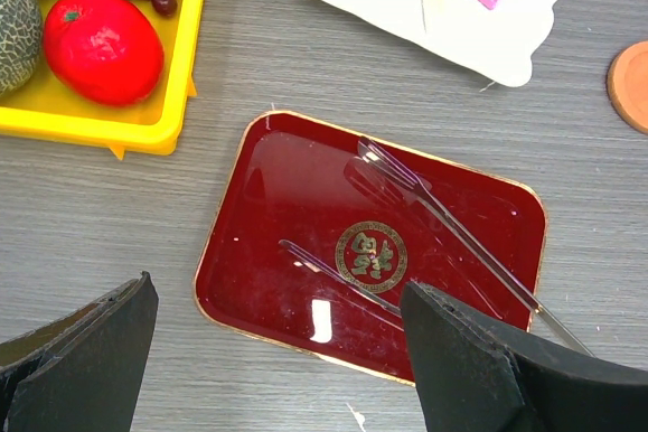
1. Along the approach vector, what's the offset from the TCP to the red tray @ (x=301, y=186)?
About 16.8 centimeters.
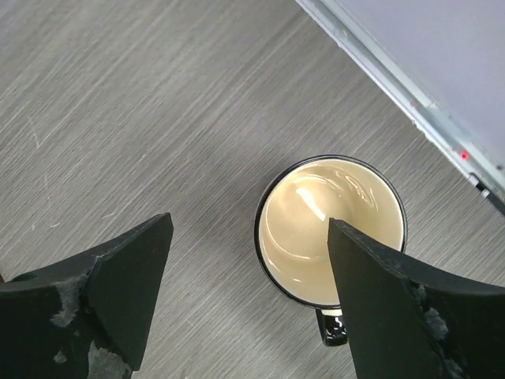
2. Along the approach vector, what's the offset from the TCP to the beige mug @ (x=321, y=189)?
About 8.2 centimeters.
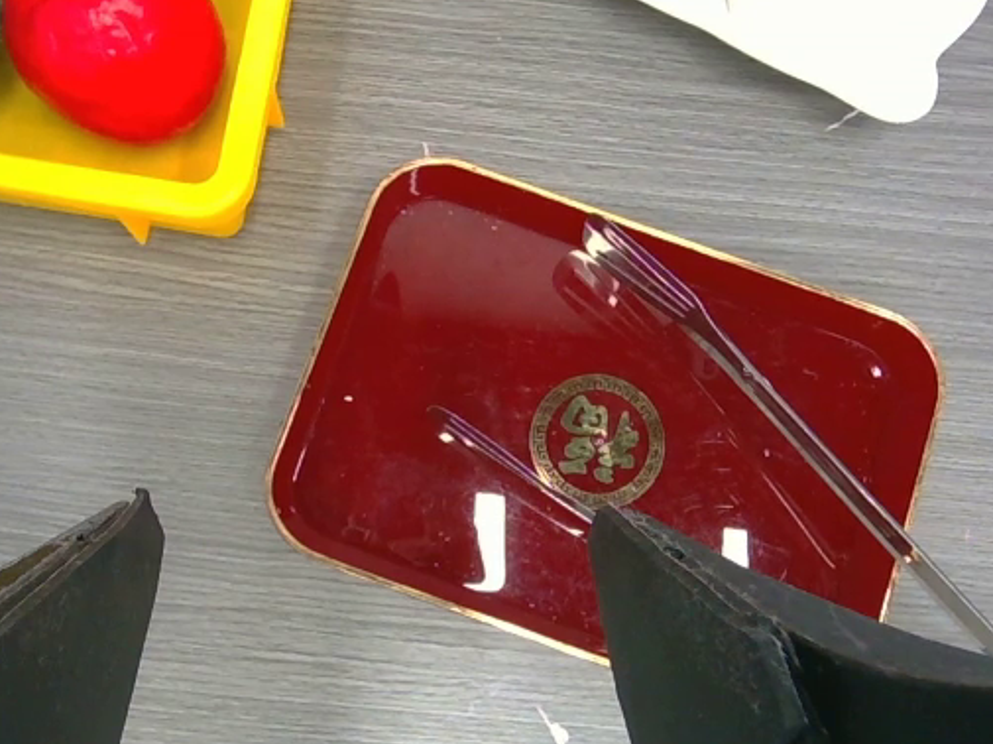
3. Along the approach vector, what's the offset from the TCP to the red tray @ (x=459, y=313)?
About 16.1 centimeters.
